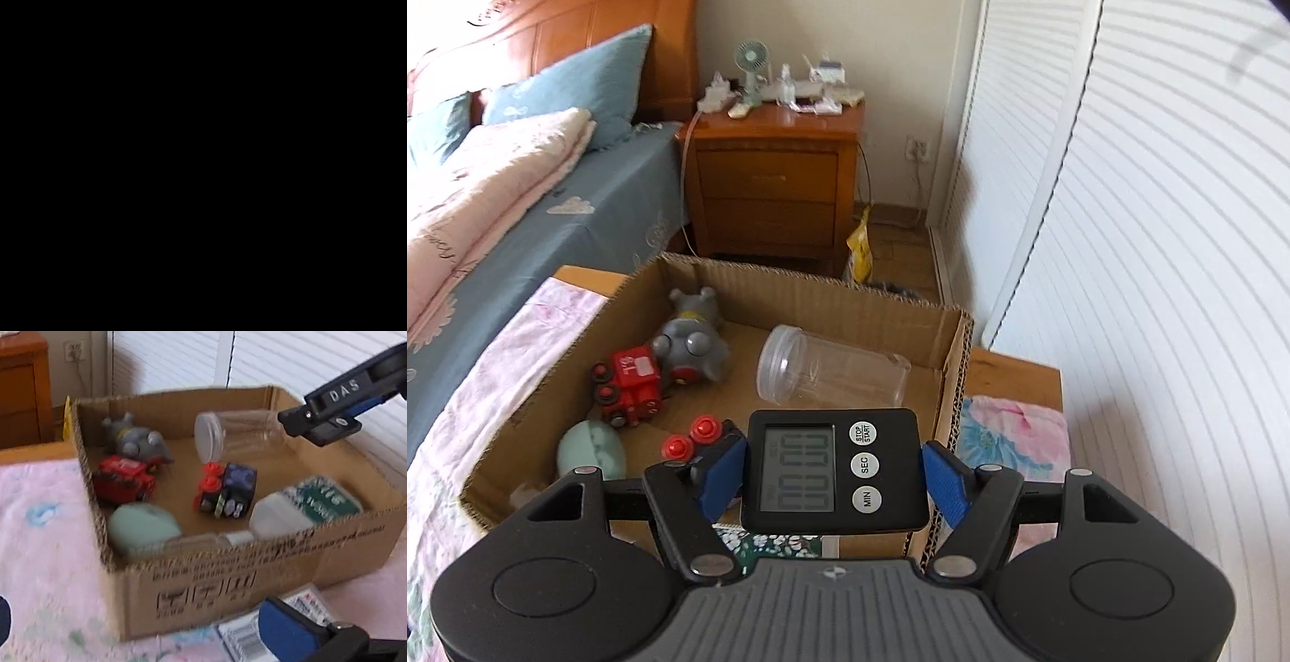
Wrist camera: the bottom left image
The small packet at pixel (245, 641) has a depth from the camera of 26 centimetres.
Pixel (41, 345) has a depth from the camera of 99 centimetres.
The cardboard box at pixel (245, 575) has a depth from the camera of 26 centimetres.
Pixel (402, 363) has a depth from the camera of 20 centimetres.
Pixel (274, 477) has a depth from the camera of 42 centimetres.
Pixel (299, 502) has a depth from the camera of 31 centimetres.
